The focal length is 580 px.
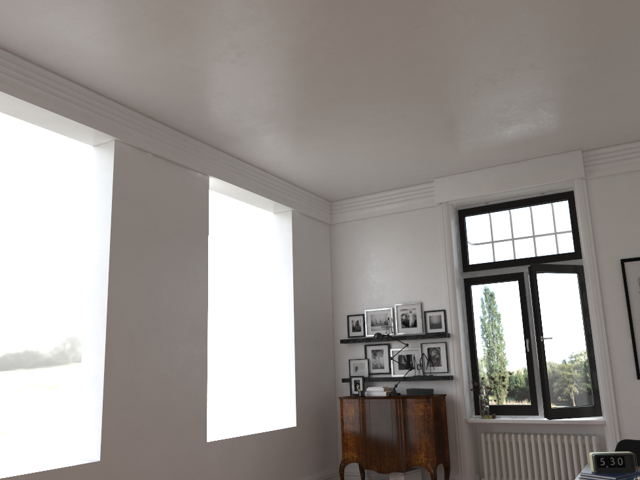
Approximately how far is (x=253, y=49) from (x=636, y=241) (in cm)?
475

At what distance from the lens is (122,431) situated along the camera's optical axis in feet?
16.1

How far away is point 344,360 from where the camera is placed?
26.5ft

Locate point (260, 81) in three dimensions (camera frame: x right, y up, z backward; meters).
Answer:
(-0.51, 1.37, -5.03)

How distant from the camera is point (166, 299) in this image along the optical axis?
5.57m

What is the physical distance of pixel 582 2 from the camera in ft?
13.4

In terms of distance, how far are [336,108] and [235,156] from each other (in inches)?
64.8

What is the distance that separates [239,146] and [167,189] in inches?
40.9

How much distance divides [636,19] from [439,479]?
17.9 feet

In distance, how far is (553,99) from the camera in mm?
5532

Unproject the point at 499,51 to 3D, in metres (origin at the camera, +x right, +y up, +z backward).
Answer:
(1.44, 1.51, -4.68)

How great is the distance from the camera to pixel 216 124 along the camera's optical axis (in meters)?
5.86

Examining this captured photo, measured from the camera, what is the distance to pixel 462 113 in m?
5.78

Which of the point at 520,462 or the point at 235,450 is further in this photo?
the point at 520,462

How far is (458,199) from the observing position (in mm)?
7646

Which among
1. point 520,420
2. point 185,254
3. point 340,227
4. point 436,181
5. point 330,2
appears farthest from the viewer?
point 340,227

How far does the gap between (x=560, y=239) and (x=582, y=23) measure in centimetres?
342

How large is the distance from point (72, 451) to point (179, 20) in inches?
595

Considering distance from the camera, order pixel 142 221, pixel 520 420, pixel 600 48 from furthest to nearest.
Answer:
pixel 520 420 → pixel 142 221 → pixel 600 48

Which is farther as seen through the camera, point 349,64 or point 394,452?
point 394,452

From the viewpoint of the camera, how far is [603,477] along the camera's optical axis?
12.2 ft

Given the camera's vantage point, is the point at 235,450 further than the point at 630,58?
Yes

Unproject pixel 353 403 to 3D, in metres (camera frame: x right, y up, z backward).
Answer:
(0.42, -2.03, -7.20)
